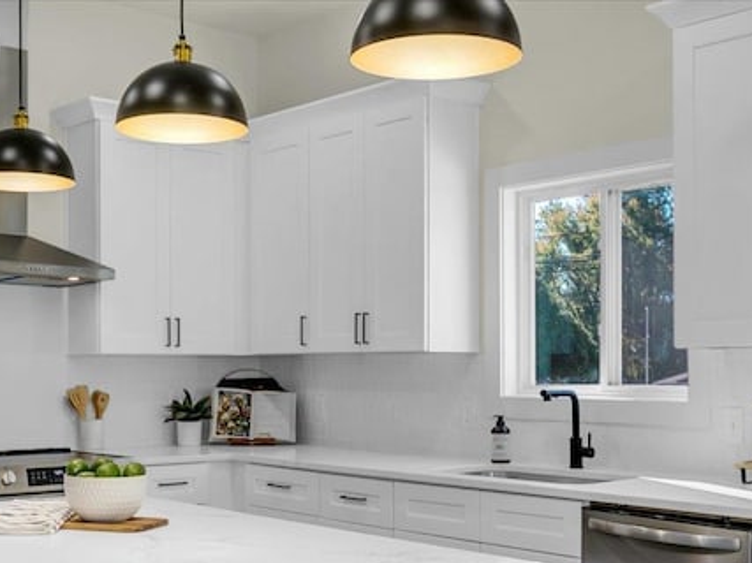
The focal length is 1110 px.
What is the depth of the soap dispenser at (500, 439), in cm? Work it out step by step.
Edges: (500, 414), (500, 464)
Real size: about 21.2 cm
Apparent size = 464 - 414 = 50 px
Depth = focal length * real size / apparent size = 1110 * 21.2 / 50 = 470.6 cm
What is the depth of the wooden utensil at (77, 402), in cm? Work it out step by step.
Edges: (78, 384), (78, 419)
Real size: about 17.2 cm
Apparent size = 419 - 384 = 35 px
Depth = focal length * real size / apparent size = 1110 * 17.2 / 35 = 545.5 cm
